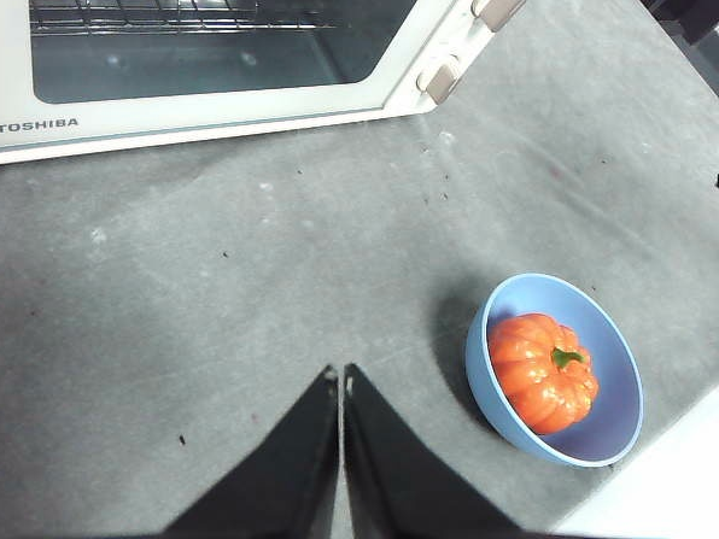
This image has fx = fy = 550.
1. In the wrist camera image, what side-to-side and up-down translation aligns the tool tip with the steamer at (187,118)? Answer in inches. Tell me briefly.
That's 4.0 inches left and 1.0 inches up.
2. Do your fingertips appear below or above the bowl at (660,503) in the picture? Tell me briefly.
The fingertips appear above the bowl at (660,503) in the picture.
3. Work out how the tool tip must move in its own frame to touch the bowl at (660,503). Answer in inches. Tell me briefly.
Move 9.7 inches right, 10.4 inches down and 9.0 inches forward.
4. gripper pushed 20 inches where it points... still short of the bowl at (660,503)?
No.
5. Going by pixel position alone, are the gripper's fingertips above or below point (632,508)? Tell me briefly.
The gripper's fingertips appear above point (632,508) in the photo.
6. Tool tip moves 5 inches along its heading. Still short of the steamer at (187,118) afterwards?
Yes.
